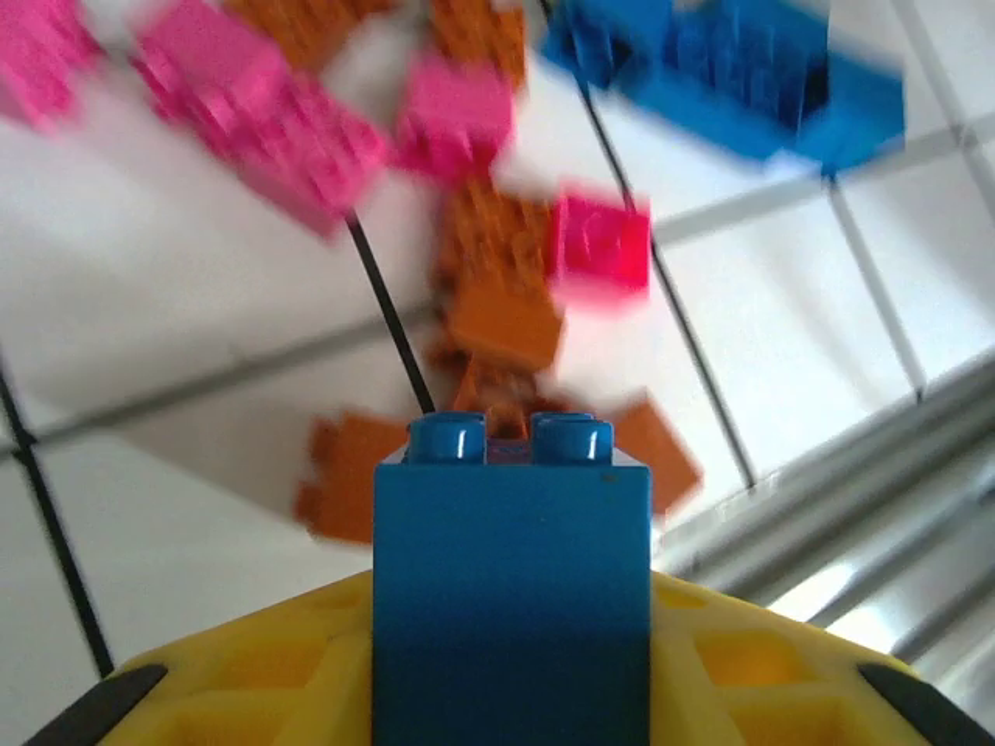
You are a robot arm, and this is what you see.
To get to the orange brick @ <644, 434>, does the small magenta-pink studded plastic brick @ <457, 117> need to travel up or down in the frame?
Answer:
Down.
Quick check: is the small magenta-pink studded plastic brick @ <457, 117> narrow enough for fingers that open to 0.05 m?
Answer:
Yes.
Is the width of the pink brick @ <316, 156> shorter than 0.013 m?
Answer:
No.
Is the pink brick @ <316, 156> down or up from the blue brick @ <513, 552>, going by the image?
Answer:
Up.
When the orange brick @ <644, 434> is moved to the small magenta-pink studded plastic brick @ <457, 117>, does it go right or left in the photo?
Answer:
Left.
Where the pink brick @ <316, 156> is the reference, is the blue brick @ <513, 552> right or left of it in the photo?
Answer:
Right.
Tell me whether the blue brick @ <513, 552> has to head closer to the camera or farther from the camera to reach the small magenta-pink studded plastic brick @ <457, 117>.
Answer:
Farther.
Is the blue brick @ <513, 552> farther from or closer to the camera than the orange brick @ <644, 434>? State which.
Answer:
Closer.
